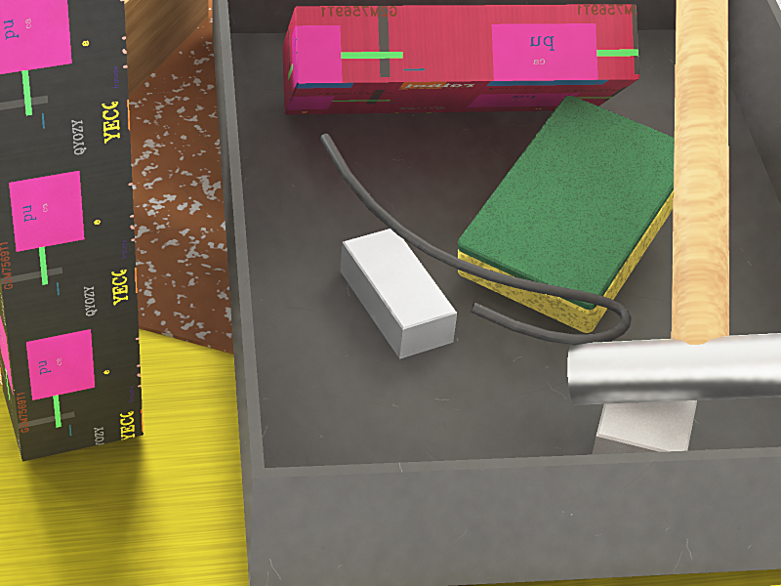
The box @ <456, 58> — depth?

857 mm

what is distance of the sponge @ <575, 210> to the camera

834 mm

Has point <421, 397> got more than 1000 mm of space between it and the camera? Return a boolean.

false

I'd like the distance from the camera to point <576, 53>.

865 mm

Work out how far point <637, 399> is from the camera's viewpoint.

737 mm

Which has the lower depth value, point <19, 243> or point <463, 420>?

point <19, 243>

